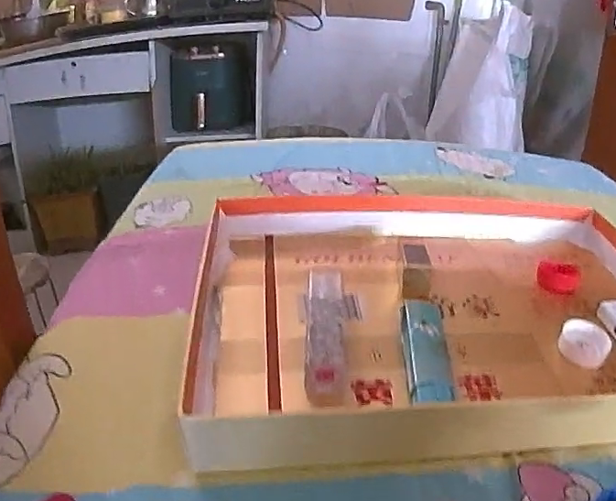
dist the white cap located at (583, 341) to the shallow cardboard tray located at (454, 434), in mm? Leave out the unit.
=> 119
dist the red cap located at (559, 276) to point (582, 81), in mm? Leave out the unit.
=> 1449
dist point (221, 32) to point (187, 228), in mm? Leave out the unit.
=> 1331
